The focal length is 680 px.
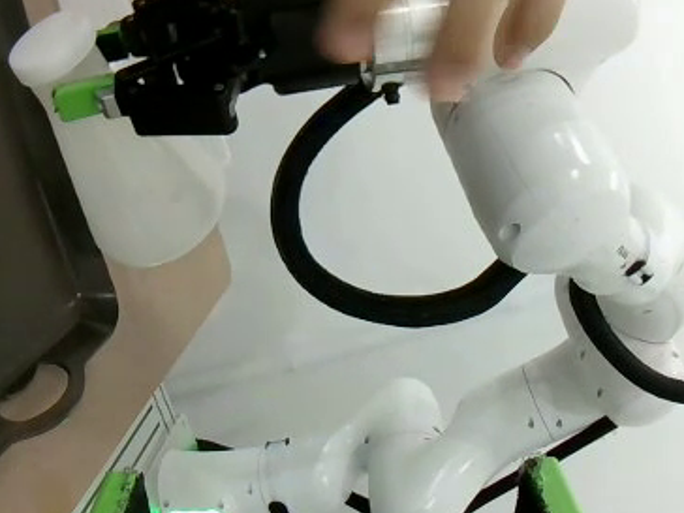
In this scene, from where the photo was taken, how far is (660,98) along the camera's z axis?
1.483 metres

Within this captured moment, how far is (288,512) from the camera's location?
905 millimetres

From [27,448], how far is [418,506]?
0.548 metres

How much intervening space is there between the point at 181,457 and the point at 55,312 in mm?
507

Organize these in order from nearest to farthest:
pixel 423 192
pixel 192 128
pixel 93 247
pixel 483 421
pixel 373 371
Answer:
pixel 192 128 < pixel 93 247 < pixel 483 421 < pixel 423 192 < pixel 373 371

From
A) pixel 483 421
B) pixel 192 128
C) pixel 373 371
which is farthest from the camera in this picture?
pixel 373 371

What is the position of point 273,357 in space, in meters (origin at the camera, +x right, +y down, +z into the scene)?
(-0.196, 0.292, 1.946)

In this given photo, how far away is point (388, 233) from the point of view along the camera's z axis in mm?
1763

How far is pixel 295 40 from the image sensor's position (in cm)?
34.4

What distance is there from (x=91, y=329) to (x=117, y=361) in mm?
65

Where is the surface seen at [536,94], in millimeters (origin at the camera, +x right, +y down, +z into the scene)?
(112, -93, 376)

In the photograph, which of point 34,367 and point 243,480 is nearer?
point 34,367

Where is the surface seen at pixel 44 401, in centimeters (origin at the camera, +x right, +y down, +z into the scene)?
(-20.7, 10.0, 43.8)

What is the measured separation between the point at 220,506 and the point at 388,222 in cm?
100.6

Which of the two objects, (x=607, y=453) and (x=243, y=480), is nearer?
(x=243, y=480)

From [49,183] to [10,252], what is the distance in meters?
0.085

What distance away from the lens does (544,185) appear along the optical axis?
0.367 metres

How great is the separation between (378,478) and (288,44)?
0.661 meters

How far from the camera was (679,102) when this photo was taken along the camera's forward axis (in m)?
1.478

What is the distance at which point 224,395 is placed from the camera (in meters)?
2.007

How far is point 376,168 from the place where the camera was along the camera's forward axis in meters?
1.701

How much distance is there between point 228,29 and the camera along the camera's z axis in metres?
0.349

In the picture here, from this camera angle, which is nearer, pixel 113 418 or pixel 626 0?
pixel 626 0
